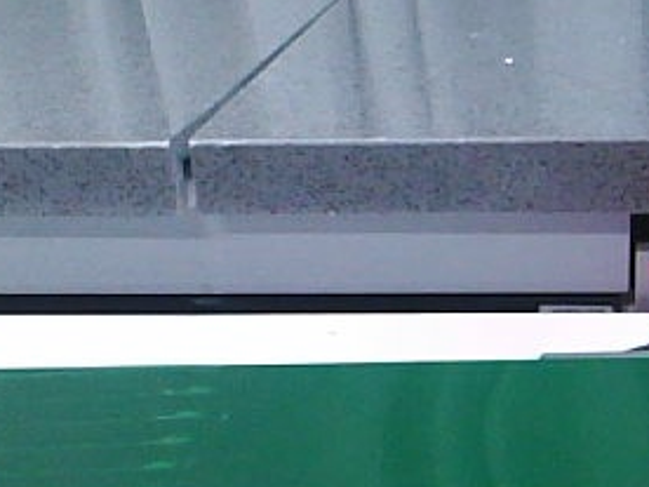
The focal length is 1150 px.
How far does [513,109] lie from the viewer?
0.606m

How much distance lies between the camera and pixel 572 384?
38.2 cm

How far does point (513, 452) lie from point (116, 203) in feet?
1.030

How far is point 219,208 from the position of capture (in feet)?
1.960

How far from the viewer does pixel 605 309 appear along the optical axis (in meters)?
0.593

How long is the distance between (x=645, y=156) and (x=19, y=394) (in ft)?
0.985

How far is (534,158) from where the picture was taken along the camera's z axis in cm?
55.4

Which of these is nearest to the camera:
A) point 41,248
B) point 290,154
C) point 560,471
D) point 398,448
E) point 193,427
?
point 560,471

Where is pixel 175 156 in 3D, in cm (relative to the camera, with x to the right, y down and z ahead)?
(-7.2, -4.2, 58.8)

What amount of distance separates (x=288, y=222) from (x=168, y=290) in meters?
0.085

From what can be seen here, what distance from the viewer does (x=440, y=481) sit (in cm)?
33.9

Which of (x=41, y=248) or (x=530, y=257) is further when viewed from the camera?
(x=41, y=248)

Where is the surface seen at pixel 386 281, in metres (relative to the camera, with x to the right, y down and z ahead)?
(0.033, 0.020, 0.616)

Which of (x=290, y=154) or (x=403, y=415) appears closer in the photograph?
(x=403, y=415)

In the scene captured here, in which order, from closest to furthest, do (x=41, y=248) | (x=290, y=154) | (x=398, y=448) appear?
(x=398, y=448) → (x=290, y=154) → (x=41, y=248)

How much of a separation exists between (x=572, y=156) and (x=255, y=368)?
213 mm

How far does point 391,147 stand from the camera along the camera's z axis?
566mm

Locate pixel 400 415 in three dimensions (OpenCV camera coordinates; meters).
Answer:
(0.025, 0.056, 0.377)

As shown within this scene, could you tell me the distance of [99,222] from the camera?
24.52 inches

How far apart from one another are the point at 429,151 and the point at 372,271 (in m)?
0.082

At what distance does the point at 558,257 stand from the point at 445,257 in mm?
59

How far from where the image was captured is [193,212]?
0.603 meters

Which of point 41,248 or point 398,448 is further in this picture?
point 41,248
